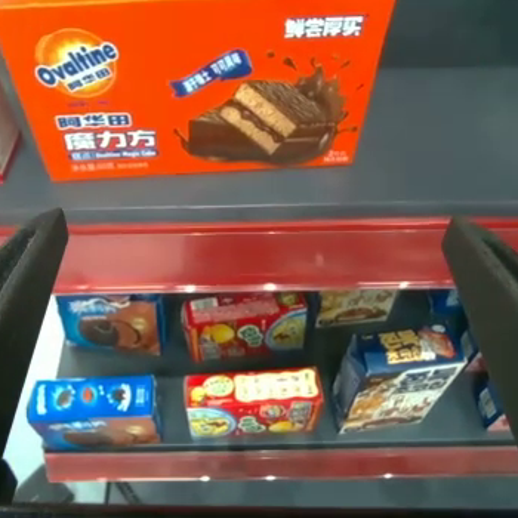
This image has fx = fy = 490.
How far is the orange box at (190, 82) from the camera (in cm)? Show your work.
Real span ≈ 15.8 cm
Edge pixels: (15, 82), (372, 82)
Apparent span = 372 - 15 = 357 px
Depth = focal length · real span / apparent span = 490 · 15.8 / 357 = 21.7 cm
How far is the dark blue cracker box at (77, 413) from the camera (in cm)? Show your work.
Real span ≈ 12.3 cm
Edge pixels: (27, 415), (156, 411)
Apparent span = √((156 - 27)² + (415 - 411)²) = 129 px
Depth = focal length · real span / apparent span = 490 · 12.3 / 129 = 46.7 cm
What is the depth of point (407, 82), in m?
0.30
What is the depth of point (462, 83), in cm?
29.8
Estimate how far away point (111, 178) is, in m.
0.25
